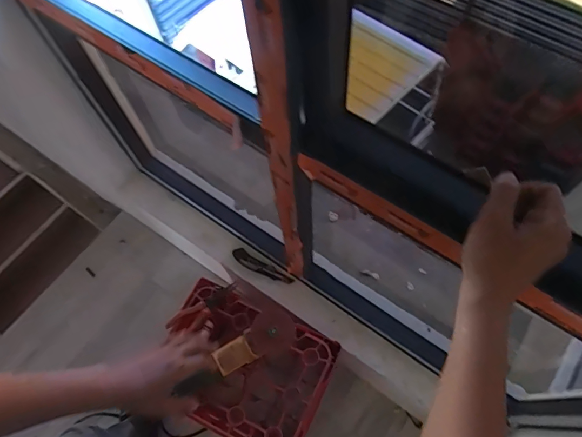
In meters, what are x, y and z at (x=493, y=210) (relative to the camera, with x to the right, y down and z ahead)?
(0.172, -0.007, 0.359)

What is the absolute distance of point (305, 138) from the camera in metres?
0.58

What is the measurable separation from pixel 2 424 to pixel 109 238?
1219 millimetres

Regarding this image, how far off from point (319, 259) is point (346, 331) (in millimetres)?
197

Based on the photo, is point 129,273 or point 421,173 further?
point 129,273

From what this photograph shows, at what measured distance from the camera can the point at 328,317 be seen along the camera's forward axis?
3.564ft

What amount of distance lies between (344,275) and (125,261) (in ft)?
2.74

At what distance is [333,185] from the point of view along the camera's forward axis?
0.56 m

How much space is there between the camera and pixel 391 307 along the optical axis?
1065 millimetres

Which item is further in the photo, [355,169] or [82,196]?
[82,196]

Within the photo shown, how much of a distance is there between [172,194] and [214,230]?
19.0 centimetres

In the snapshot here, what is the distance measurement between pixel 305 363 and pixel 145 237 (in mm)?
839

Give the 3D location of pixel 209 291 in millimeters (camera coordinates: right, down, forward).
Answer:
(-205, 183, 1078)

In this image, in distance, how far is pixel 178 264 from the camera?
1.53 meters

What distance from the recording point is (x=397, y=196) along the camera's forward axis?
22.64 inches

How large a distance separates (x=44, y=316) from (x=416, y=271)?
1.31 m

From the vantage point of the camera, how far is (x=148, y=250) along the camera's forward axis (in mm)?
1529

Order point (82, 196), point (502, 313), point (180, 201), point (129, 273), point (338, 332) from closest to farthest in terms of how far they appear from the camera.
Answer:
point (502, 313) < point (338, 332) < point (180, 201) < point (129, 273) < point (82, 196)

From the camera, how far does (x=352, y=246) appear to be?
5.087 ft

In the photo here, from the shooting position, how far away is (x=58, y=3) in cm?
70.0

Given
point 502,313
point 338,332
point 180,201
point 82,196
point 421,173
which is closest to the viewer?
point 502,313

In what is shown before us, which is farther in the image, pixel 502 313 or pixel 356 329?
pixel 356 329

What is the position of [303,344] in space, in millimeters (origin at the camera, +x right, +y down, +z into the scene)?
(30, 301, 1016)
